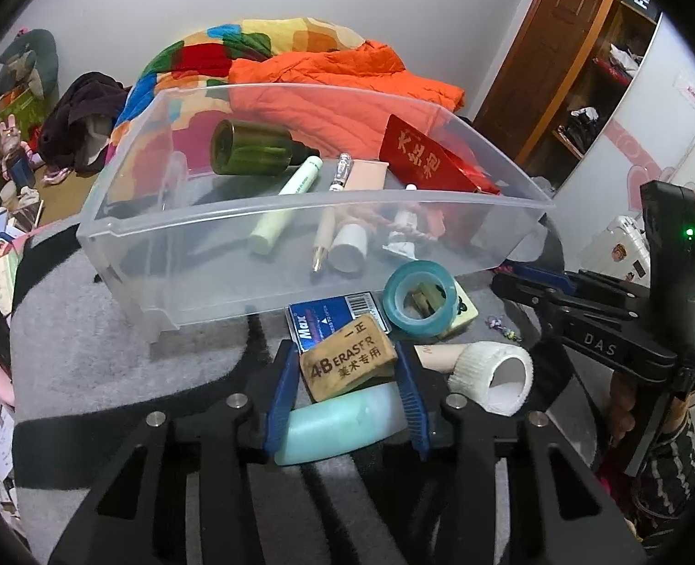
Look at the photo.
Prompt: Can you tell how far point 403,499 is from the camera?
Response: Estimated at 98 mm.

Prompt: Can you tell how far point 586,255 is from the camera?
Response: Estimated at 672 mm.

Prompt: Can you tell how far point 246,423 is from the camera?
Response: Estimated at 70 mm.

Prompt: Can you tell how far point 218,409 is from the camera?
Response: Estimated at 71 mm.

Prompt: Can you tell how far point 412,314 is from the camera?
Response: Estimated at 163 mm.

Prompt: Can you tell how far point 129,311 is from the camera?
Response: Estimated at 96 mm.

